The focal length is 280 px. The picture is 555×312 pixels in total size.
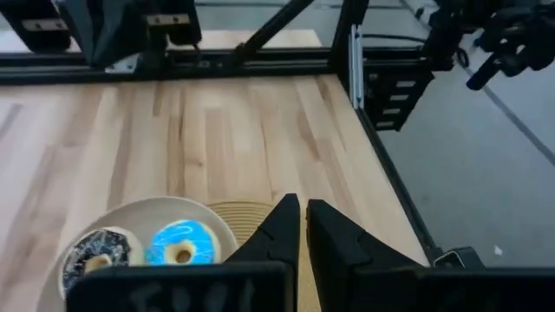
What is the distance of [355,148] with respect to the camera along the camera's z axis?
466mm

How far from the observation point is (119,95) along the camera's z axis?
0.48 meters

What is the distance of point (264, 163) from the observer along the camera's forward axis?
0.43 metres

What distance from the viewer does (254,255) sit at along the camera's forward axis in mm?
61

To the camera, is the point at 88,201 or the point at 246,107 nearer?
the point at 88,201

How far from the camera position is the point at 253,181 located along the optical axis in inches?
16.07

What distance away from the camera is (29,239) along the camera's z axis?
32.7cm

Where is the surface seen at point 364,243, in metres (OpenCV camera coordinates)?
(0.020, 0.020, 0.067)

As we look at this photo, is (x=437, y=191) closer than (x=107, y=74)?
No

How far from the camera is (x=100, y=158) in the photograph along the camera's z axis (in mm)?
402

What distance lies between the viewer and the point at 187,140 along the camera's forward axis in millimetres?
441

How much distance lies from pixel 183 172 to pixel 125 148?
100mm

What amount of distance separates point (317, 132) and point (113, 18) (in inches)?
12.65

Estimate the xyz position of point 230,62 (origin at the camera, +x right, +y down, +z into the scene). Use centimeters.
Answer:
(-9.6, -18.7, 54.4)

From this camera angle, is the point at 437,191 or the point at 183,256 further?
the point at 437,191

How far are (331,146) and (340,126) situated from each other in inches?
2.04

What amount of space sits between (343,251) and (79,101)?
54.2cm

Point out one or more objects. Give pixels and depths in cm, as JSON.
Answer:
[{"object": "blue donut", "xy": [180, 245], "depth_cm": 30.2}, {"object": "chocolate donut", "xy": [96, 251], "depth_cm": 27.3}]
